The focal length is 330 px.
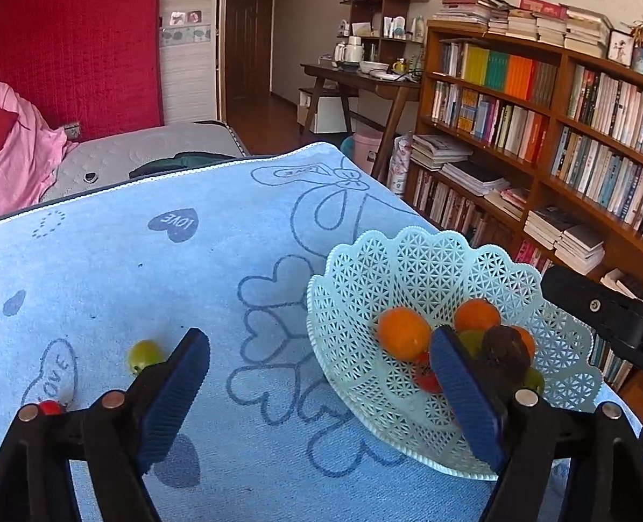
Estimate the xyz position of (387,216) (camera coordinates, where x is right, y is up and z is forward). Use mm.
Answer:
(80, 54, 399)

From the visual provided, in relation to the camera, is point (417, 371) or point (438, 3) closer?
point (417, 371)

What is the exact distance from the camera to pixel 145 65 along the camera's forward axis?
2.16 metres

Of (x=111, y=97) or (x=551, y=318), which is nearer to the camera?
(x=551, y=318)

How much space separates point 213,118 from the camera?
3019 millimetres

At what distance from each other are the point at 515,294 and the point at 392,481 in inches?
7.37

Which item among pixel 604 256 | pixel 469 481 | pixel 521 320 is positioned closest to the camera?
pixel 469 481

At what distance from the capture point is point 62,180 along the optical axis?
3.997 feet

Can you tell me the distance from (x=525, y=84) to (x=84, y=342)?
158.5 centimetres

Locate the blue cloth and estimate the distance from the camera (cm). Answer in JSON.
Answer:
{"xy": [119, 274], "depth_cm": 28.6}

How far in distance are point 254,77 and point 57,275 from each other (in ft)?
17.73

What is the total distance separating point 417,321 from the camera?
220 millimetres

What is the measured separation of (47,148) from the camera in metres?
1.32

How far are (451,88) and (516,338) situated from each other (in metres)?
1.66

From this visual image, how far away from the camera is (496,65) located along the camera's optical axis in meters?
1.17

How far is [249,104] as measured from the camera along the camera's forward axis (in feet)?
13.92

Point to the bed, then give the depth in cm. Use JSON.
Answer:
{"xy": [146, 151], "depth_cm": 150.8}

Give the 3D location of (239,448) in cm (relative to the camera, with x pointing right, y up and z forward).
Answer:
(-5.0, -11.7, 17.8)

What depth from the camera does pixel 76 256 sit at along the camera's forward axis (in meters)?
0.30
